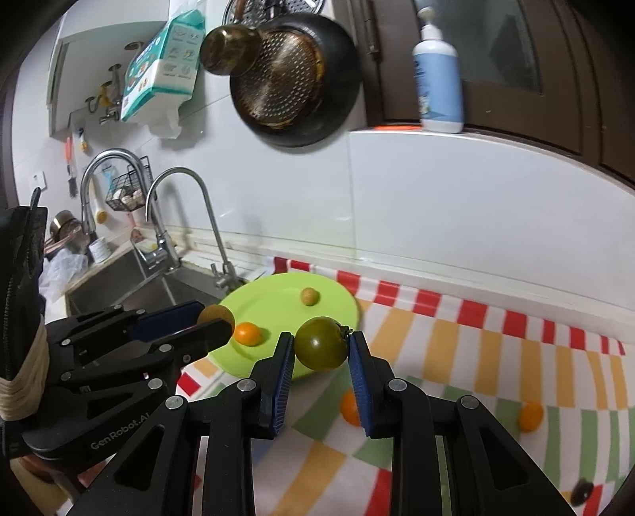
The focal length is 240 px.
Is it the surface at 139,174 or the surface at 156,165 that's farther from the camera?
surface at 156,165

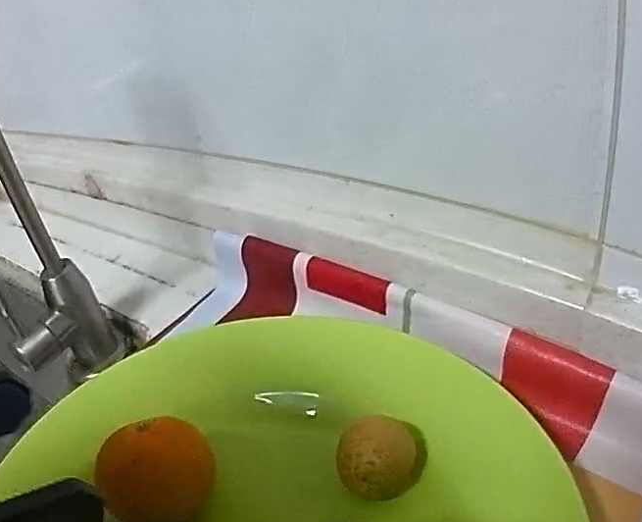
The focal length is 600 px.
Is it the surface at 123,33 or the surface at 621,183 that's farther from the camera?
surface at 123,33

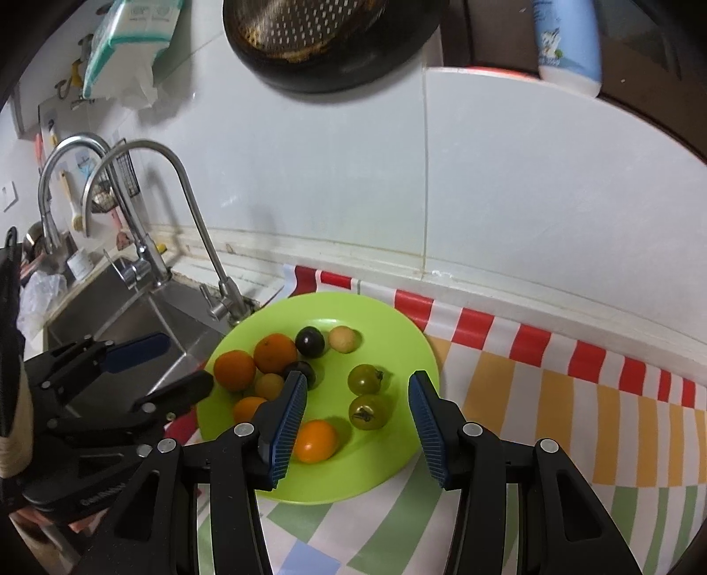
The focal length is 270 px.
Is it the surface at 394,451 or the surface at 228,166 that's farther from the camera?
surface at 228,166

